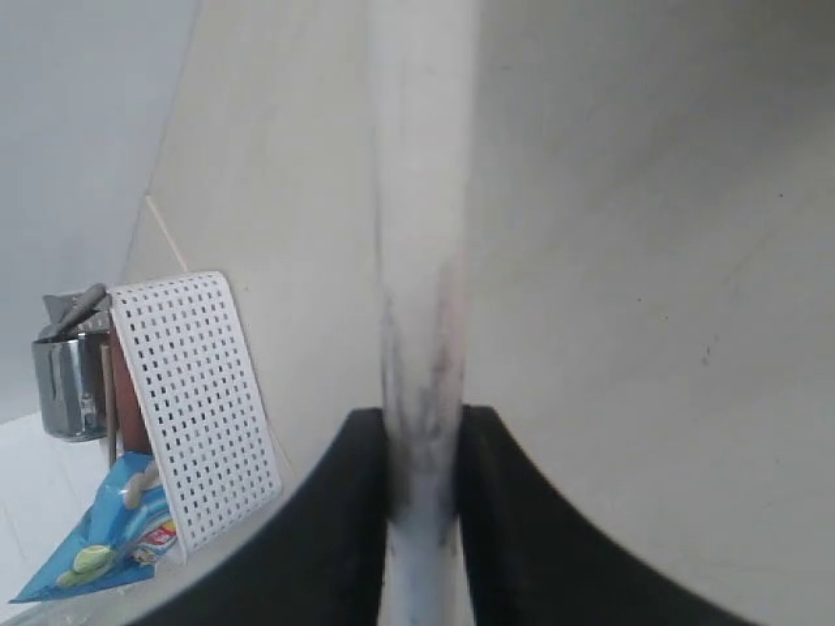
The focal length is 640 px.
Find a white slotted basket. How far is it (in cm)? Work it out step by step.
Pixel: (178, 325)
Endpoints: (164, 280), (235, 520)
Span in pixels = √((235 - 164)² + (520 - 280)²) = 250 px
True span ≈ 19.2 cm
Distance from the camera = focal length · true span / span in pixels = 640 · 19.2 / 250 = 49.2 cm
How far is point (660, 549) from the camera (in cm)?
28.0
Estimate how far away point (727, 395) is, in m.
0.24
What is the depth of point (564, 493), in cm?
31.3
